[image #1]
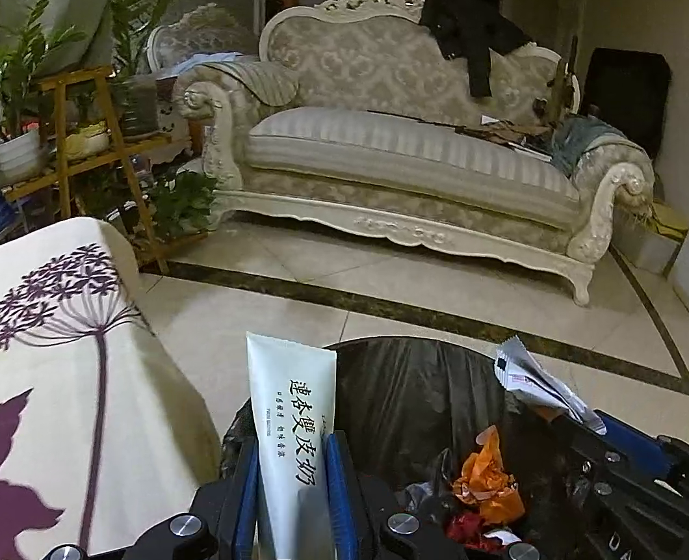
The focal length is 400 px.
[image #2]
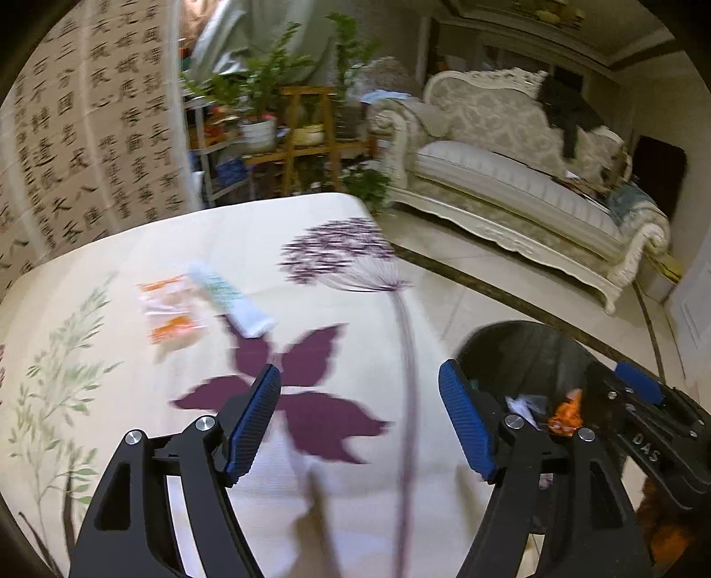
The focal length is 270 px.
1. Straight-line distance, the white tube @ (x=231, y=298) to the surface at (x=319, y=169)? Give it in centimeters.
116.8
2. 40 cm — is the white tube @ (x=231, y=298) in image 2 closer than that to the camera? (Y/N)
Y
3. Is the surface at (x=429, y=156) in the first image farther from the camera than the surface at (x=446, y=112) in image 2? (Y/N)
N
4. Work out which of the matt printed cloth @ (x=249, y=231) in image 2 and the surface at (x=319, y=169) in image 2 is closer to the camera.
matt printed cloth @ (x=249, y=231) in image 2
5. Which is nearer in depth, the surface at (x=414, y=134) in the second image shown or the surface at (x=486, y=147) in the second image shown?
surface at (x=414, y=134) in the second image shown
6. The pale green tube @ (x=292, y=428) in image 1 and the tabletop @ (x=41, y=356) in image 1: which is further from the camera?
tabletop
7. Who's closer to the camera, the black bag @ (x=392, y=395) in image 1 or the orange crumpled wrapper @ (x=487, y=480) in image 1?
orange crumpled wrapper
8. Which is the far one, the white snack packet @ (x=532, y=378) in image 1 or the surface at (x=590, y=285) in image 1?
surface at (x=590, y=285) in image 1
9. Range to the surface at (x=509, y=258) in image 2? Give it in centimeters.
137.7
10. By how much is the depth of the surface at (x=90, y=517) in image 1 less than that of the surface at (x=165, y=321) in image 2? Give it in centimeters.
6.2
